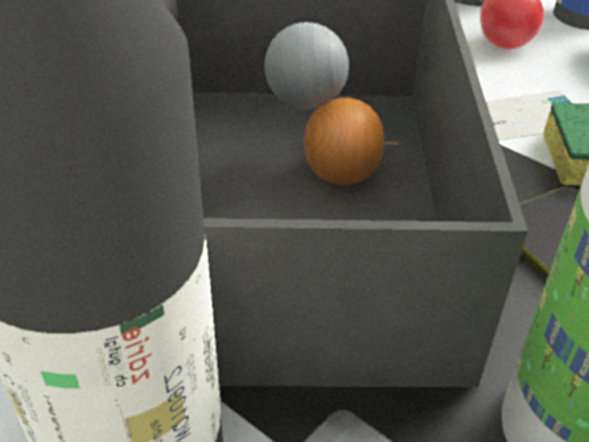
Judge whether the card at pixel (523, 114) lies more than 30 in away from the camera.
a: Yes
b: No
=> b: No
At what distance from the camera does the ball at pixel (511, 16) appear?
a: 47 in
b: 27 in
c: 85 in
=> b: 27 in
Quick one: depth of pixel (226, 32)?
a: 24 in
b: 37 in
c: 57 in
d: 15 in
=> a: 24 in
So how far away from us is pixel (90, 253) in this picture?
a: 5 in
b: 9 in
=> b: 9 in
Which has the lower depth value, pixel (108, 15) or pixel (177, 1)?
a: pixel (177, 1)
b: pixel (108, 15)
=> b: pixel (108, 15)
